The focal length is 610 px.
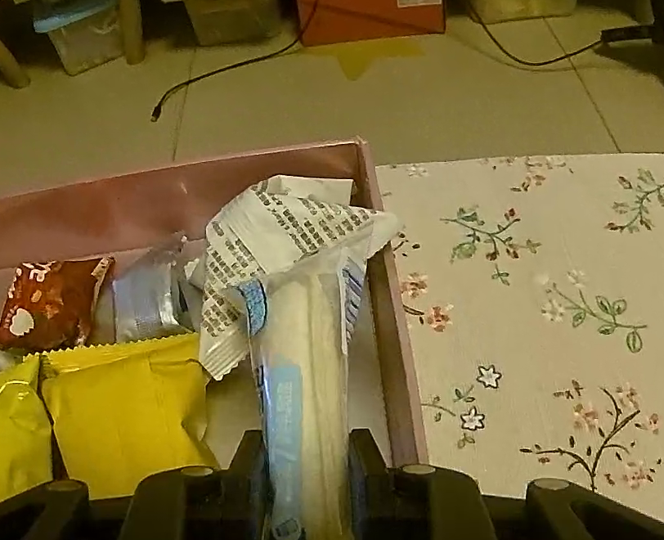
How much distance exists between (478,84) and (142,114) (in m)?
0.507

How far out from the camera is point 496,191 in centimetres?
28.1

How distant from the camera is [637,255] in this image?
252 millimetres

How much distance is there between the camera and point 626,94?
823 mm

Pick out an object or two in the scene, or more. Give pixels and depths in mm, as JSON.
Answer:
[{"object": "floral-cloth table", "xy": [638, 336], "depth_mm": 228}, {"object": "silver pouch", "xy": [147, 299], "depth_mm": 227}, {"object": "crumpled white printed wrapper", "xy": [286, 238], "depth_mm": 198}, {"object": "blue label", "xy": [284, 433], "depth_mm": 127}]

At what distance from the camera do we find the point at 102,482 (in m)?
0.164

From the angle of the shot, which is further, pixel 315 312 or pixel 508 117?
pixel 508 117

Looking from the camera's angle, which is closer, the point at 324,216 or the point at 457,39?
the point at 324,216

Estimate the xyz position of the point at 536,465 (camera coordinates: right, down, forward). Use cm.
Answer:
(7.4, 6.9, 20.1)

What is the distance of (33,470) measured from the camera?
6.61 inches

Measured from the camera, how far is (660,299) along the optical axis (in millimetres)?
238

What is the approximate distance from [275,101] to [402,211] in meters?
0.645

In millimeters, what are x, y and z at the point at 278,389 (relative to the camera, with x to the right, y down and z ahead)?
(-12, 27, 133)

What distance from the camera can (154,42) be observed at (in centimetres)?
99.1

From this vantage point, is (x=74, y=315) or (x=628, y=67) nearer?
(x=74, y=315)

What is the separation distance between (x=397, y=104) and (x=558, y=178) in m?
0.589

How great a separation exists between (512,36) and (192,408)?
90.8 centimetres

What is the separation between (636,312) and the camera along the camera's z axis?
0.235 meters
